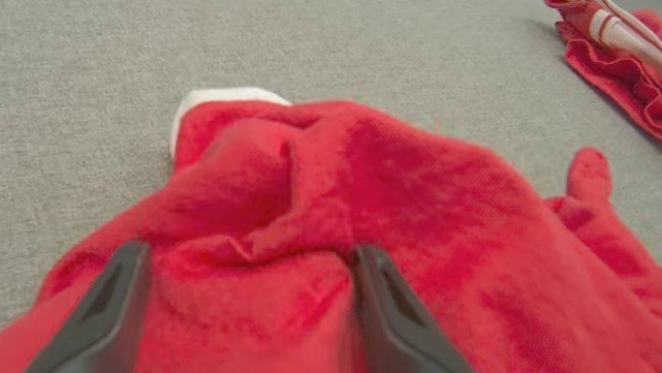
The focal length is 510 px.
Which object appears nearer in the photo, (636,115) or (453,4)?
(636,115)

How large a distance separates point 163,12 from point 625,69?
304 millimetres

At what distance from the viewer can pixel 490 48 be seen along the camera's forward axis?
36.6cm

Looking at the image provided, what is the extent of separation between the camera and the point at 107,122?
7.38 inches

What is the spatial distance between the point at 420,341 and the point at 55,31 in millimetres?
218

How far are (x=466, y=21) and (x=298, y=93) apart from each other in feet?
0.65

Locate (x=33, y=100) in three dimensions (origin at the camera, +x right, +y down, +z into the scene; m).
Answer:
(-0.115, -0.034, 0.181)

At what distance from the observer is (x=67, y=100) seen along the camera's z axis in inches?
7.40

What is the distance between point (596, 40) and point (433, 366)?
38.6 centimetres

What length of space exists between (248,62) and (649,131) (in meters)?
0.26

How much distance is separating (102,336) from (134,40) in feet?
0.63

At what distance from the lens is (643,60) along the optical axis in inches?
14.78

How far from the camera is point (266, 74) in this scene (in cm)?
24.7

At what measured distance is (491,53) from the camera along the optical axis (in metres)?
0.36

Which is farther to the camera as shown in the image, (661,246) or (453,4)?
(453,4)

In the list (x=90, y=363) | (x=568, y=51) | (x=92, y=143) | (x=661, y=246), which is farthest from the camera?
(x=568, y=51)

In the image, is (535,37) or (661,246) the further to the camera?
(535,37)

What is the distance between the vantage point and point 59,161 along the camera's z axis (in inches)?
6.51

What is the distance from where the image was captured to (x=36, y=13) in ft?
0.73

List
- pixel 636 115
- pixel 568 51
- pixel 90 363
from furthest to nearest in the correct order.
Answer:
pixel 568 51 > pixel 636 115 > pixel 90 363

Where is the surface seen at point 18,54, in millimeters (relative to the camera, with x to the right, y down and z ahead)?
(-132, -57, 198)

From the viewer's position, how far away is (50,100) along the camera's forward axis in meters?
0.18

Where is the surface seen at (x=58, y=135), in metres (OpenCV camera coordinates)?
(-0.100, -0.020, 0.174)
